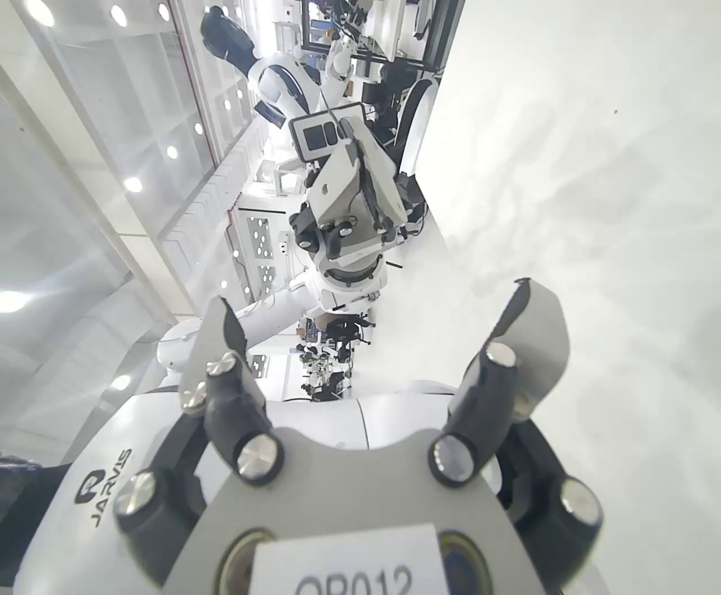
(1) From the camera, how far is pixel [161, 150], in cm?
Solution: about 432.3 cm
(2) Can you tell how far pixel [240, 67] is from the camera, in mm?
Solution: about 1340 mm
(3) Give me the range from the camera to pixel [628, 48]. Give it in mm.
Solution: about 153 mm
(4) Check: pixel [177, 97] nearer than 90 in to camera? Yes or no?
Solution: no
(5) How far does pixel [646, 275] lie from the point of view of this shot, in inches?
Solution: about 5.6 in
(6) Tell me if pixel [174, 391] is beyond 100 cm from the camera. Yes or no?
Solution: no
